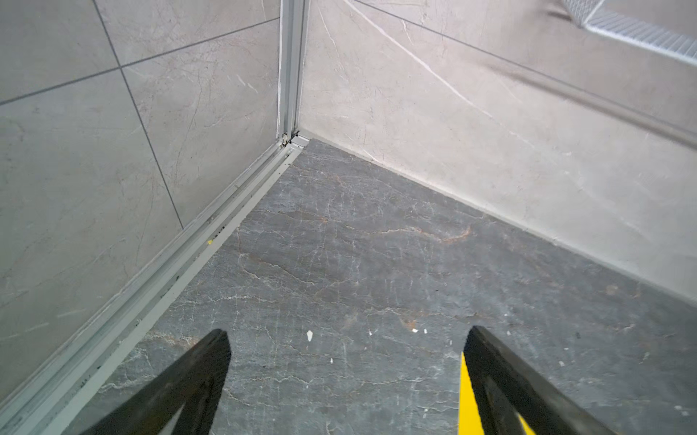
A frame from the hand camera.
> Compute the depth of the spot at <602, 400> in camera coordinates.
The camera is 11.8 inches from the spot at <602, 400>.
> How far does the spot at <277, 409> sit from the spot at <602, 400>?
I get 15.3 inches.
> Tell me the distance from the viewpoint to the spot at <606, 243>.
18.5 inches from the camera.
